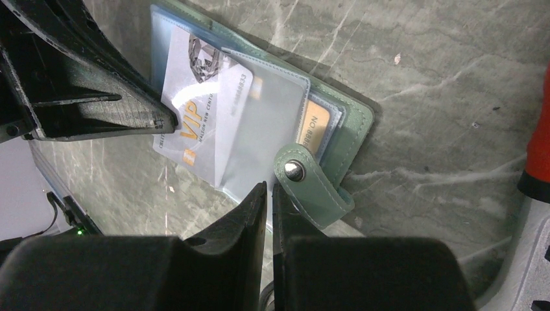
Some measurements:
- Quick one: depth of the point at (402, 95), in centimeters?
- About 10.5 cm.
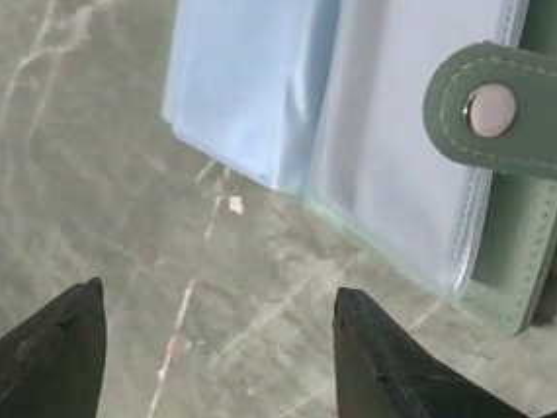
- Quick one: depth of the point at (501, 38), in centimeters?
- About 16.6 cm.
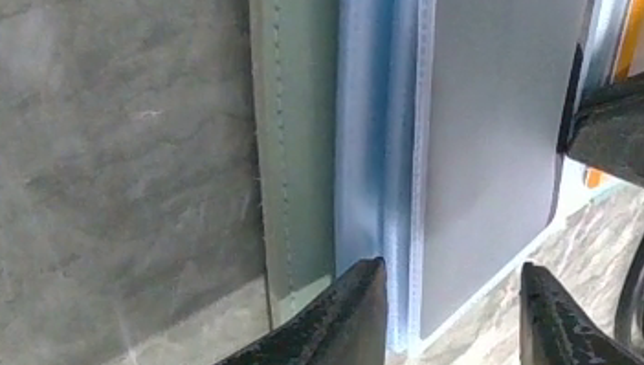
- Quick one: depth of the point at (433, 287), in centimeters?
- About 16.3 cm.
